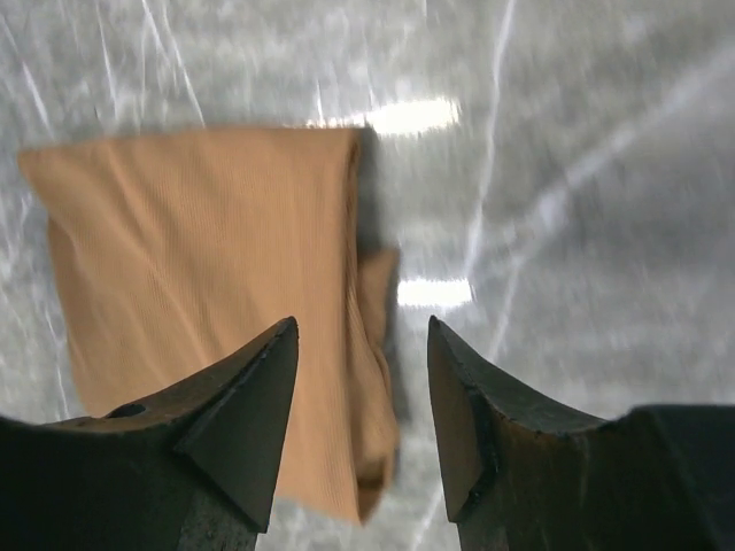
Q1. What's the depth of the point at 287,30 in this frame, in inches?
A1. 7.5 in.

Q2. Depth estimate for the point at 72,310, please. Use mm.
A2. 259 mm.

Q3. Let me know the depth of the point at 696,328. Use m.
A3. 0.172 m.

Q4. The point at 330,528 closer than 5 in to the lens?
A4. Nope.

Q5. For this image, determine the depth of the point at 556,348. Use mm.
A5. 195 mm.

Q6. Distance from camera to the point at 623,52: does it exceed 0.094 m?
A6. Yep.

